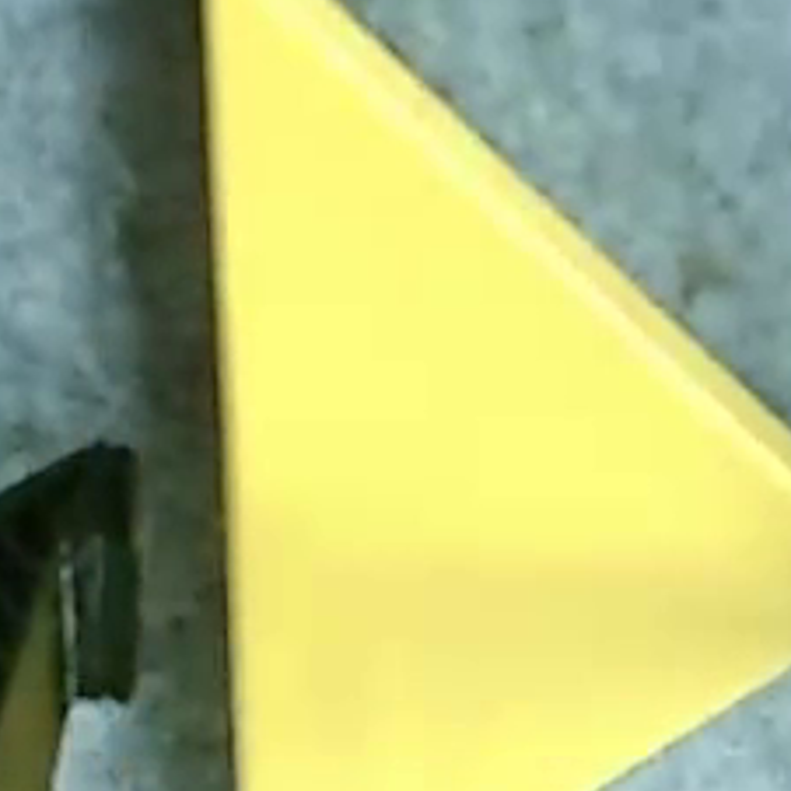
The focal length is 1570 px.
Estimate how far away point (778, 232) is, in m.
0.110
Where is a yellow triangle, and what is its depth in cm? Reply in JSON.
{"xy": [530, 544], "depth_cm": 11.0}
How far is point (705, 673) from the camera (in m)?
0.114
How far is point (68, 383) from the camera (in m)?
0.120
